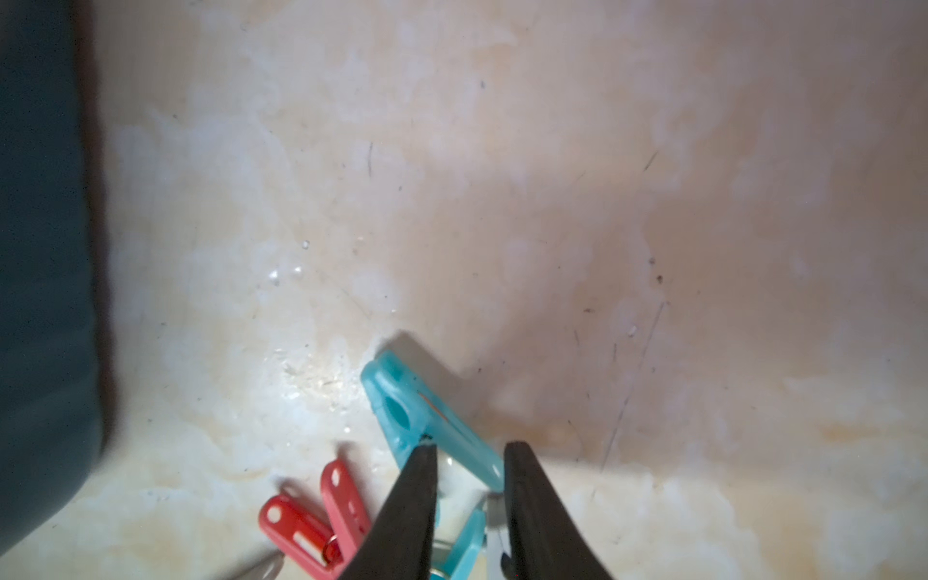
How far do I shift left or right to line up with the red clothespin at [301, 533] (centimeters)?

Probably 6.3cm to the left.

